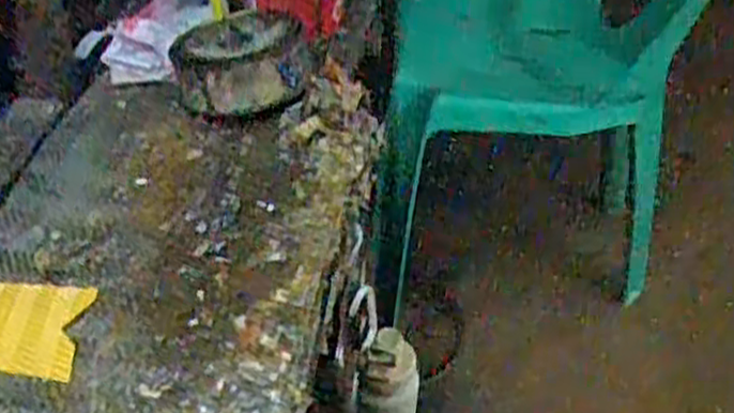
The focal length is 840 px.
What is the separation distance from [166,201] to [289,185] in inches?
3.38

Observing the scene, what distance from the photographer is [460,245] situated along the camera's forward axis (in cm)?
100.2

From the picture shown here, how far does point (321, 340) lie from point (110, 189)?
0.198 meters

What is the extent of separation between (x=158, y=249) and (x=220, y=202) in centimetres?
5.2

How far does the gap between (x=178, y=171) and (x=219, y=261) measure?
111mm

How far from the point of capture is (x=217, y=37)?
65.7 cm

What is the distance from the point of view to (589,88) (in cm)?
95.0

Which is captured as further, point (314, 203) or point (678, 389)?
point (678, 389)

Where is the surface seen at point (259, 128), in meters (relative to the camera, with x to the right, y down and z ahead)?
(-0.079, -0.057, 0.619)

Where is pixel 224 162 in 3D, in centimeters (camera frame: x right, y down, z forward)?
(-10.1, -3.1, 59.8)

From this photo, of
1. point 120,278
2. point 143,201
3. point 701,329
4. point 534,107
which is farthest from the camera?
point 534,107

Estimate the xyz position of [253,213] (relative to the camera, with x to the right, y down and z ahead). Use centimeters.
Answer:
(-7.5, 0.5, 55.8)

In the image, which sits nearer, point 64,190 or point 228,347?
point 228,347

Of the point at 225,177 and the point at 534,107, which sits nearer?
the point at 225,177

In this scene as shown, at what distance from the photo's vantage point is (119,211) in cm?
57.5

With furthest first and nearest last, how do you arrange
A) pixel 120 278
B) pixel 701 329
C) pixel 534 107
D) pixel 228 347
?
pixel 534 107 → pixel 701 329 → pixel 120 278 → pixel 228 347

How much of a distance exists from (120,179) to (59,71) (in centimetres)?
12.5

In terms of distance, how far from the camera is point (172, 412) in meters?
0.441

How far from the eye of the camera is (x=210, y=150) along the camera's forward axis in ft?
2.026

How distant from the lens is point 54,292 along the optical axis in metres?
0.512

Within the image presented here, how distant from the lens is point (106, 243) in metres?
0.554

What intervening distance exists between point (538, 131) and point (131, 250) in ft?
2.075

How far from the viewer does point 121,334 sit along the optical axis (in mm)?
486
